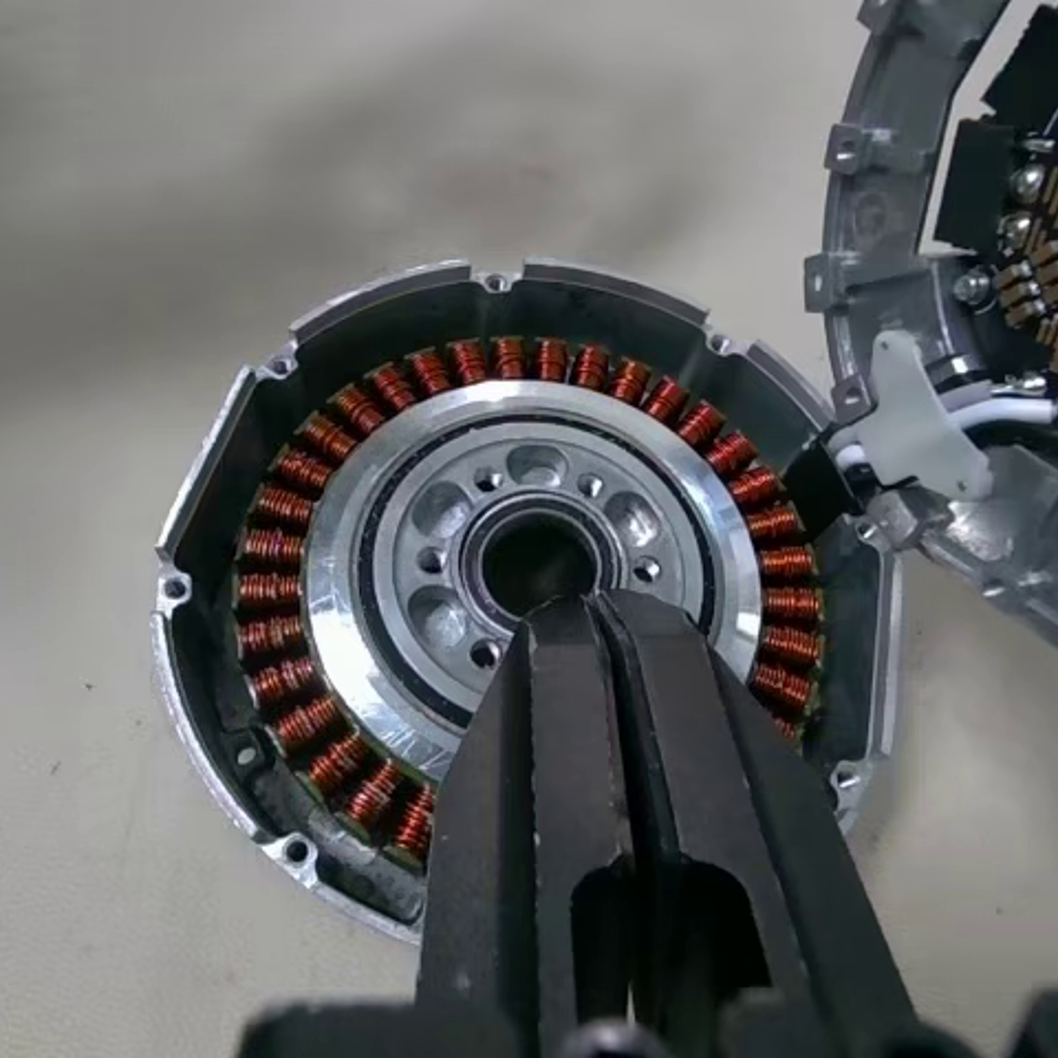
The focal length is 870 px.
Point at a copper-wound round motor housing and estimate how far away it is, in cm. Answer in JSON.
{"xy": [466, 446], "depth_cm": 11.8}
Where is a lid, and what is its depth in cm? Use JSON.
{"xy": [1048, 342], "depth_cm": 9.5}
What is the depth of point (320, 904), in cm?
11.8
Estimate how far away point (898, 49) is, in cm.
10.4
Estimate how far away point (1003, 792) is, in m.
0.13
